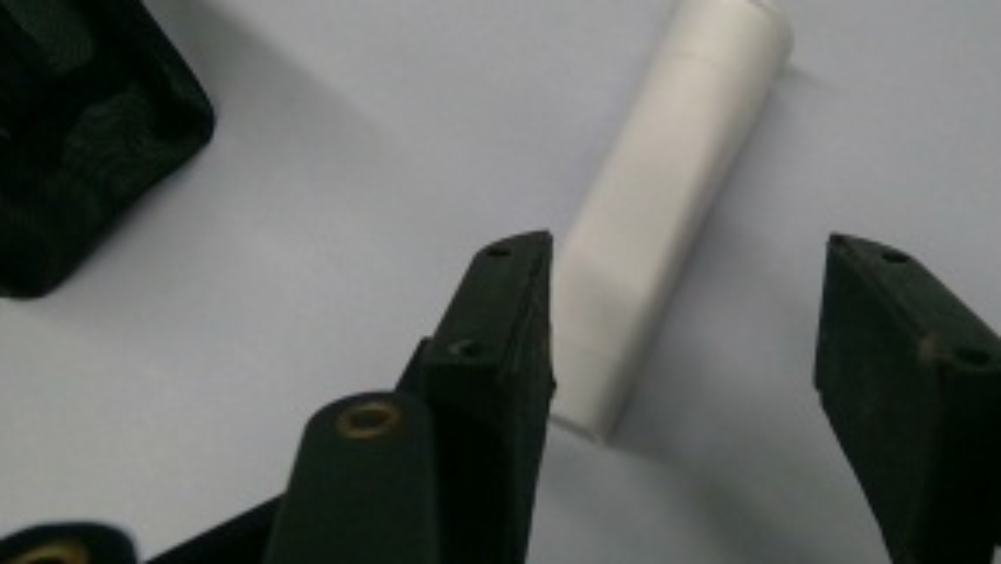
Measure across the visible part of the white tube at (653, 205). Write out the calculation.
Real span: about 2.0 cm
Endpoints: (596, 178), (697, 226)
Span in the image = sqrt((697 - 596)^2 + (226 - 178)^2) = 112 px
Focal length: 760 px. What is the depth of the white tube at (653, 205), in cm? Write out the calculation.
Depth = focal length * real span / span in the image = 760 * 2.0 / 112 = 13.6 cm
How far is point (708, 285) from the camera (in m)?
0.150
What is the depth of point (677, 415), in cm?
14.0
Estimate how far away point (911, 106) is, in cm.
16.4
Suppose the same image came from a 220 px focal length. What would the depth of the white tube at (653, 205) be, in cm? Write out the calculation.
Depth = focal length * real span / span in the image = 220 * 2.0 / 112 = 3.9 cm
